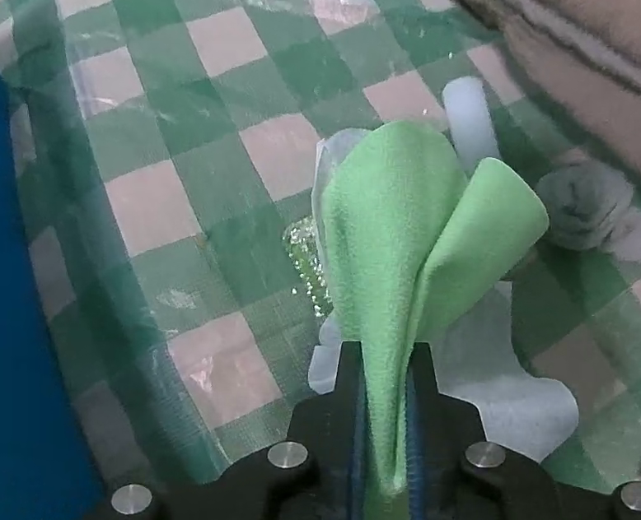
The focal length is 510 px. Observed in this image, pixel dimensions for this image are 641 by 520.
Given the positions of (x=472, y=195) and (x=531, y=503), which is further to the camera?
(x=472, y=195)

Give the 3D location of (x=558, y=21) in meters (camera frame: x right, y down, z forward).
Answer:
(0.081, -0.083, 0.147)

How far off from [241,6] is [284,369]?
0.17 metres

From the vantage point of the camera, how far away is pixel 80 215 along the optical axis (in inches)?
7.38

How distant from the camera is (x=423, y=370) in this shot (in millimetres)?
105

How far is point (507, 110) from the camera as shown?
0.715ft

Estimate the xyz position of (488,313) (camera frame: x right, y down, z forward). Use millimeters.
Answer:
(52, 17, 150)

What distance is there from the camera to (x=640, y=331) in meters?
0.18

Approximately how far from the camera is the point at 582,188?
0.576ft

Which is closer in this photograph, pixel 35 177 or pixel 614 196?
pixel 614 196

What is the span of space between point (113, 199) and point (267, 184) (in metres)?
0.06

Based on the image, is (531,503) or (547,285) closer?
(531,503)

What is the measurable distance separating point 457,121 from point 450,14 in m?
0.07

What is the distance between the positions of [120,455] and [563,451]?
0.554 feet

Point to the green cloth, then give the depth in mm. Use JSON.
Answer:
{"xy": [415, 231], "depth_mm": 121}

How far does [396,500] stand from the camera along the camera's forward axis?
4.17 inches

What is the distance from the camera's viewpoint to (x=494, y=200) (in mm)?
132

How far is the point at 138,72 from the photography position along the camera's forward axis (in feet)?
0.68
